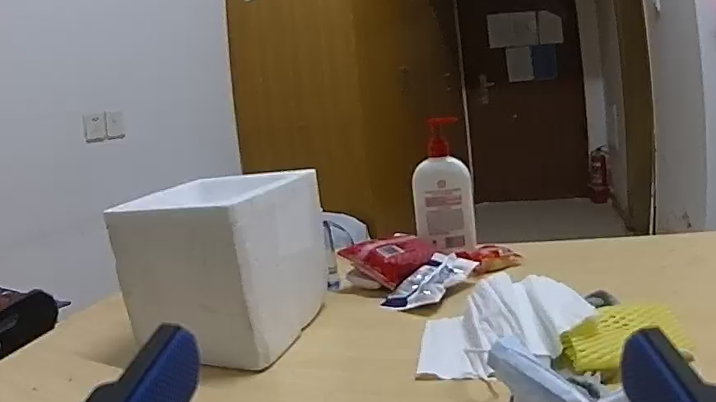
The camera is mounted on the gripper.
Compute the real length of the red snack bag at (383, 261).
Answer: approx. 10.1 cm
Which is at a greater distance from the camera, the white foam box or the red snack bag at (383, 261)?
Answer: the red snack bag
